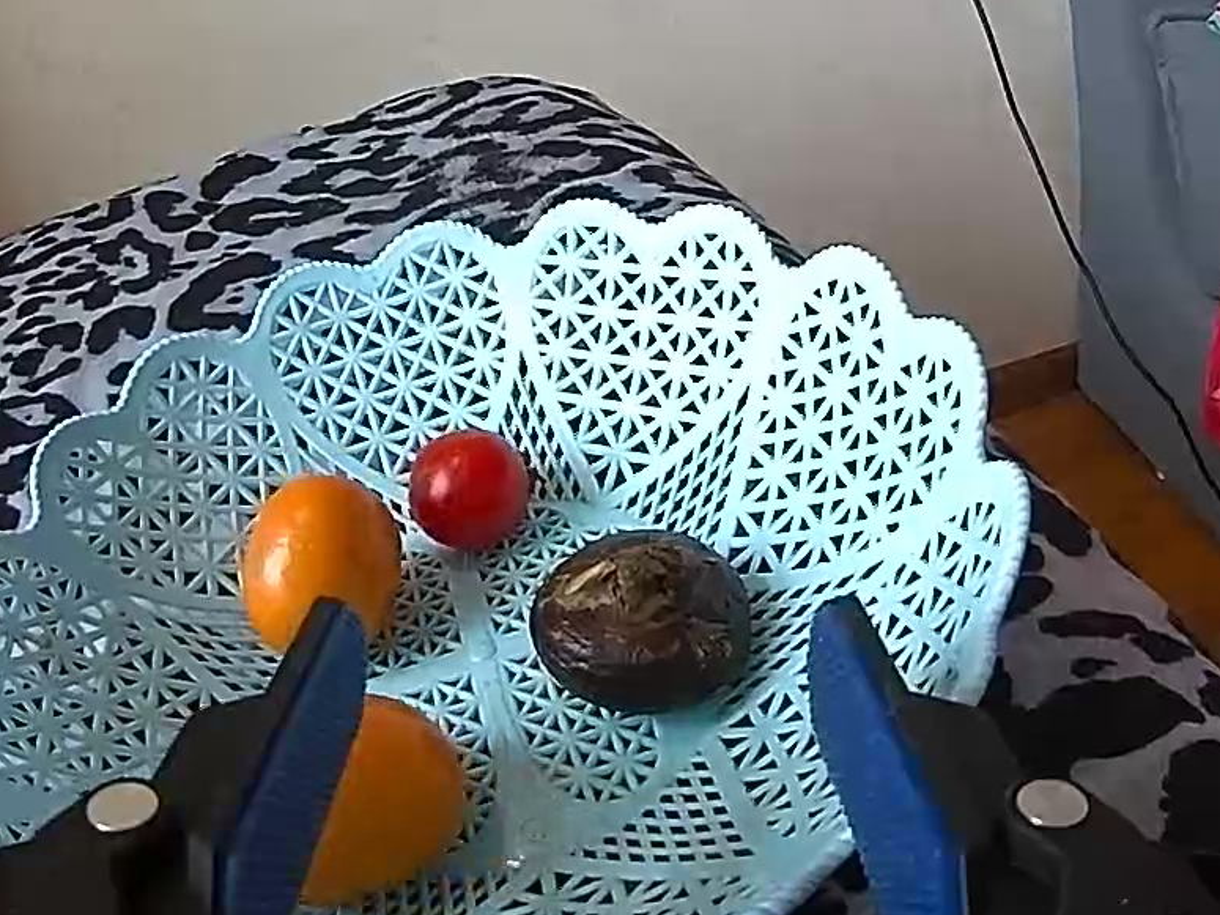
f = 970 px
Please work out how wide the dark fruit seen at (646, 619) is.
4.2 cm
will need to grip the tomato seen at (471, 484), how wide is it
2.9 cm
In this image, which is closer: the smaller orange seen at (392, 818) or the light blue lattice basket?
the smaller orange
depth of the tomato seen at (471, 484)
22.6 cm
